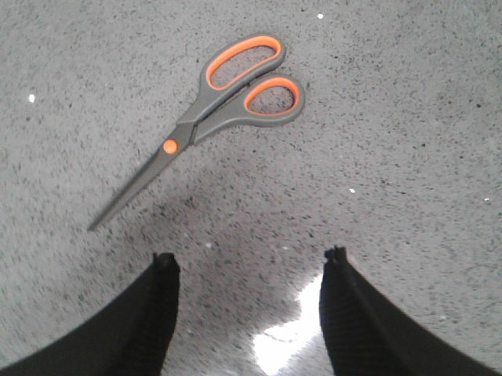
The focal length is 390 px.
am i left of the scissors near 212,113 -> no
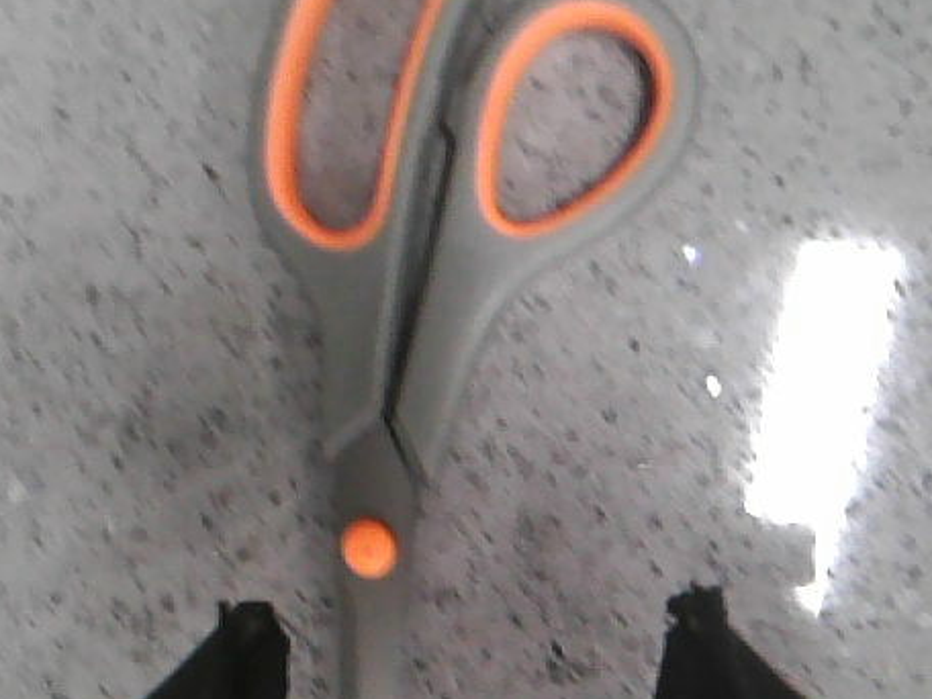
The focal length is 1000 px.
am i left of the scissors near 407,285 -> no
